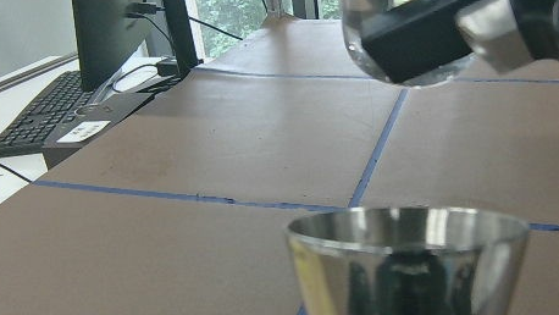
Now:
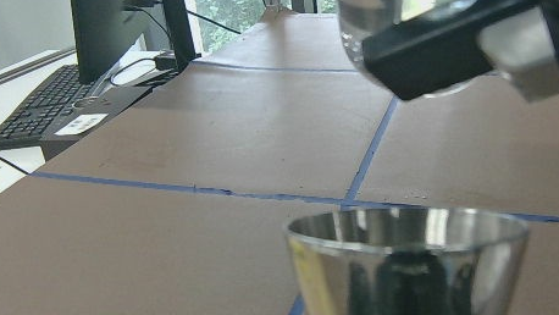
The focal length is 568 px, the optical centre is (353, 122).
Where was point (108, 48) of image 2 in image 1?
[109, 54]
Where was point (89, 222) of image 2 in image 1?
[92, 232]
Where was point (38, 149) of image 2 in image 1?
[40, 157]
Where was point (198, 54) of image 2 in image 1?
[200, 60]
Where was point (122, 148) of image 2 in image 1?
[125, 156]
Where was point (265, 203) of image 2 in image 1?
[268, 212]
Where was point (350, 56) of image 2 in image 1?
moved
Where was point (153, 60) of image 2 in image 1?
[155, 66]
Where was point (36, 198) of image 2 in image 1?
[38, 207]
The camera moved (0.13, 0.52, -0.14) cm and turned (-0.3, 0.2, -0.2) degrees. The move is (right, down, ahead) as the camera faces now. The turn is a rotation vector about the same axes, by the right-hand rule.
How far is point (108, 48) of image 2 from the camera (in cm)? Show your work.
Same point in image 1: (109, 54)
Lens distortion: small
Without the rotation = (109, 54) rotated by (0.3, -0.2, 0.2) degrees = (107, 50)
Disparity in y = 50 - 48 = 2 px, too small to triangulate
Estimated depth ≈ 94.4 cm
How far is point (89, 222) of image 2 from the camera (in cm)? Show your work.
Same point in image 1: (92, 232)
Lens distortion: small
Without the rotation = (92, 232) rotated by (0.3, -0.2, 0.2) degrees = (89, 228)
Disparity in y = 228 - 222 = 6 px, too small to triangulate
Estimated depth ≈ 58.3 cm
